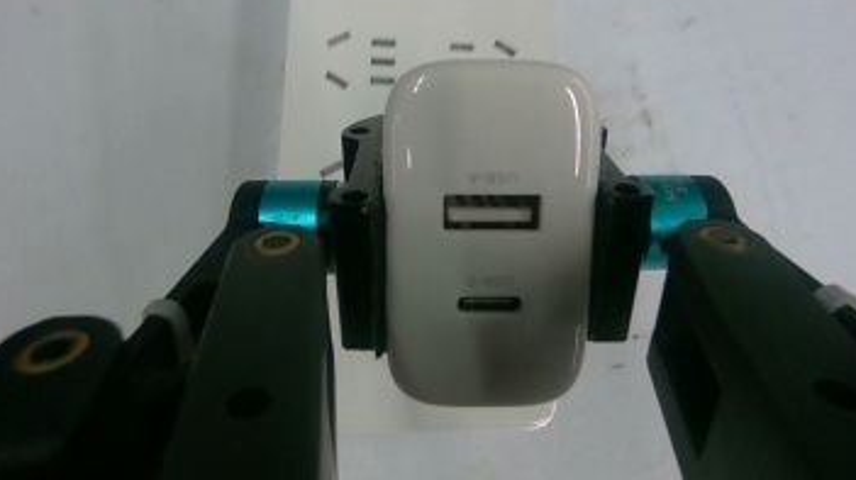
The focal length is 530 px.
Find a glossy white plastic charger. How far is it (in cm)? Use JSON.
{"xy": [491, 225], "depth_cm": 8.6}
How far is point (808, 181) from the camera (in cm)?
20.9
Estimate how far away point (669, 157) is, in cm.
20.5
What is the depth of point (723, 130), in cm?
20.9
